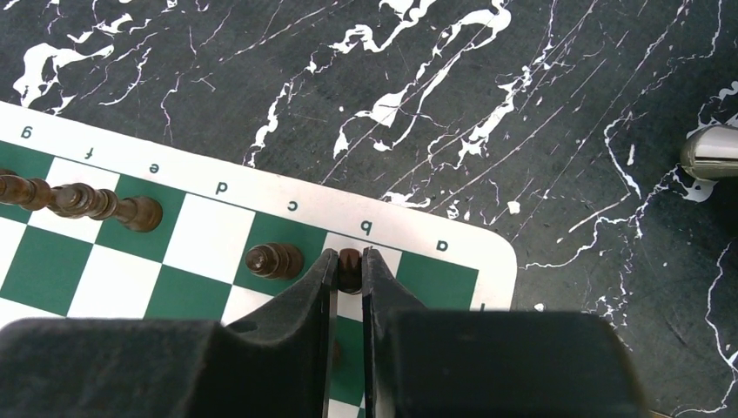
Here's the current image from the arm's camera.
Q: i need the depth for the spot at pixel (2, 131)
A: The depth is 19.6 centimeters.
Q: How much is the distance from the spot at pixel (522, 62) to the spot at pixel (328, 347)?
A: It comes to 16.8 centimeters.
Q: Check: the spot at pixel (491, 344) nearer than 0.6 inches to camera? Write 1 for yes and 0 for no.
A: 0
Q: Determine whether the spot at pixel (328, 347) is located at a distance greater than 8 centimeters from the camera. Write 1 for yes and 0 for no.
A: 1
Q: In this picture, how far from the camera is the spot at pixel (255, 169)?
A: I'd estimate 18.8 centimeters.
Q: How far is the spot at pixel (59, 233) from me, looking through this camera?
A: I'd say 18.7 centimeters.
